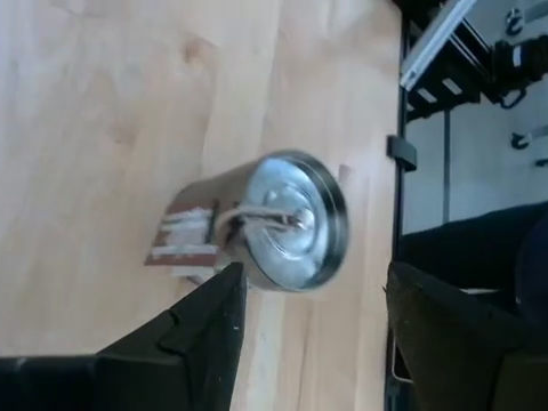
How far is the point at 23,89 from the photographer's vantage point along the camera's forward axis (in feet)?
0.666

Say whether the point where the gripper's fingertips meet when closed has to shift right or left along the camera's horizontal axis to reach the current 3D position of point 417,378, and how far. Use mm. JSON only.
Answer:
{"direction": "right", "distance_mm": 22}

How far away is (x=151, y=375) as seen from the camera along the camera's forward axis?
4.8cm

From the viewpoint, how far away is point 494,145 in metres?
2.756

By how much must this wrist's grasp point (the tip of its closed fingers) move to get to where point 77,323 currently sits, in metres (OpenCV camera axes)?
(-0.120, 0.045, 0.094)

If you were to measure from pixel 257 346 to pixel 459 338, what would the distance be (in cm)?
22.5

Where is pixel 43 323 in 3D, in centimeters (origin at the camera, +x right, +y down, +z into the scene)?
(-12.1, 6.2, 19.3)

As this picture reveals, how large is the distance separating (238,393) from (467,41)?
59.6cm

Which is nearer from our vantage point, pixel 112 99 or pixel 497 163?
pixel 112 99

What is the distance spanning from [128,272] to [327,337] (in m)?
0.182

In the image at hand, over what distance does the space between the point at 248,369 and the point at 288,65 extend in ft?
0.844

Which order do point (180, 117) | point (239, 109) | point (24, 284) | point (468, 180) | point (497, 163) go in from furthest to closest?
point (497, 163), point (468, 180), point (239, 109), point (180, 117), point (24, 284)

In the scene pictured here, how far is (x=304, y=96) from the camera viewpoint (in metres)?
0.344

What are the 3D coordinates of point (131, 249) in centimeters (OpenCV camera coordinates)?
(-8.7, 2.7, 22.7)

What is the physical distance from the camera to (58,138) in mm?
210

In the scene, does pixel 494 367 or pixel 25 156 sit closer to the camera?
pixel 494 367

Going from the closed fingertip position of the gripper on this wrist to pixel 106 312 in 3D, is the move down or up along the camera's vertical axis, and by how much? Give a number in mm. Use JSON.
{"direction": "down", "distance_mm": 42}

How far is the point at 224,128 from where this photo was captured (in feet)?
0.927

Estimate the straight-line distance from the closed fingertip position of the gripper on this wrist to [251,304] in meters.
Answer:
0.178

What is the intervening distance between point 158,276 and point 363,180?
0.768 ft

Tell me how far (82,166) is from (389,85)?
1.175 feet

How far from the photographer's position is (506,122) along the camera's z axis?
2955 millimetres

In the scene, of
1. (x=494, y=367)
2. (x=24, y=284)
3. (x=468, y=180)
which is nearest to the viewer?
(x=494, y=367)

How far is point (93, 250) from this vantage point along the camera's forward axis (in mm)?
213

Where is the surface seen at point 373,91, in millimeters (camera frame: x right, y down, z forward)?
(113, -129, 418)

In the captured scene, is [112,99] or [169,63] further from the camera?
[169,63]

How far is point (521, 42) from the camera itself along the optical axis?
590mm
